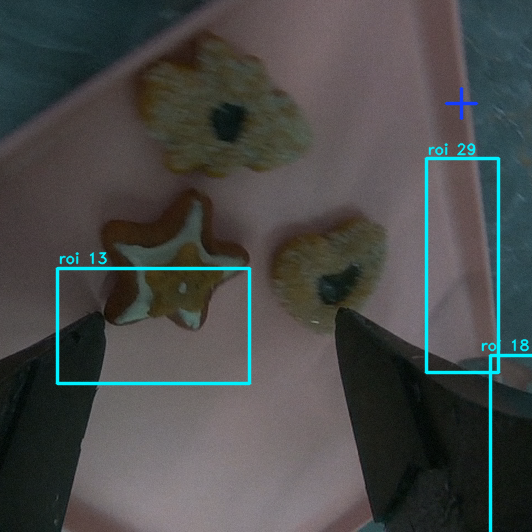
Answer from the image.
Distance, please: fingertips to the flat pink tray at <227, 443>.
8.8 cm
